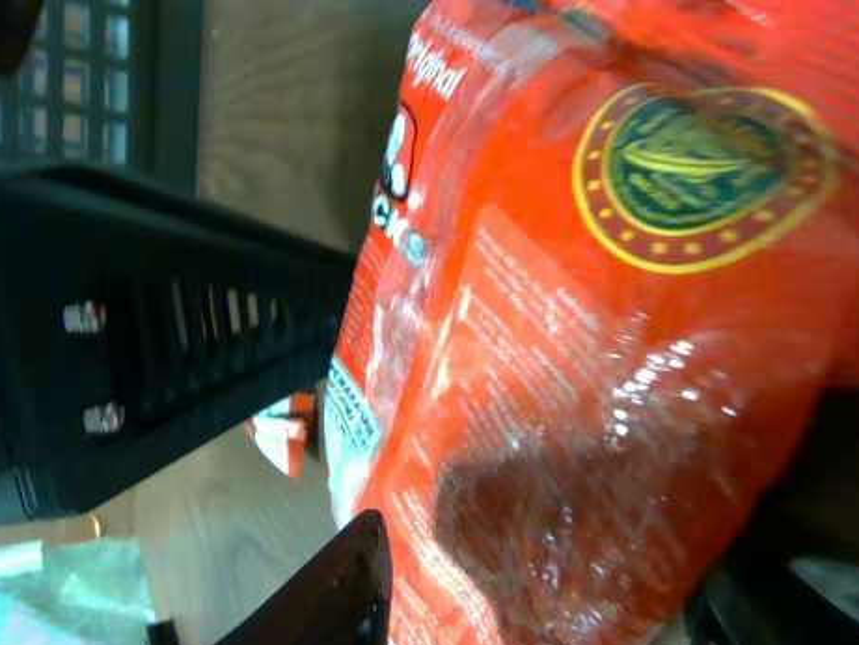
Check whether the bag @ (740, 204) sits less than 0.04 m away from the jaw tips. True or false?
false
